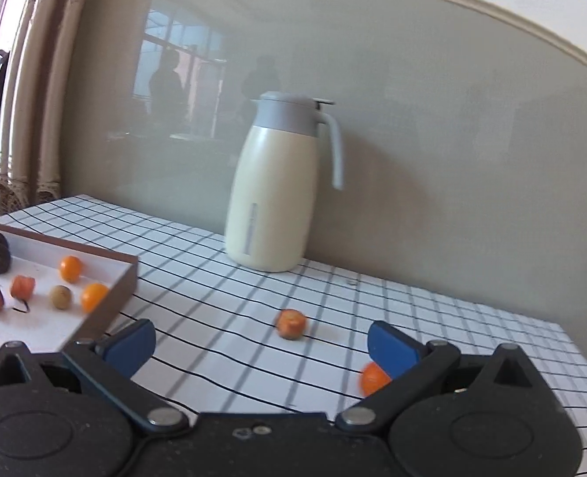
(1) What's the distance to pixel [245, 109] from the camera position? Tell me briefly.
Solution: 23.0 inches.
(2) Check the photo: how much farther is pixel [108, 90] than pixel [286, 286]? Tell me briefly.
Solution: Pixel [108, 90] sits 5.8 inches further back.
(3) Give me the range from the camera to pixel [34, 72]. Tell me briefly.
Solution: It's about 20.7 inches away.
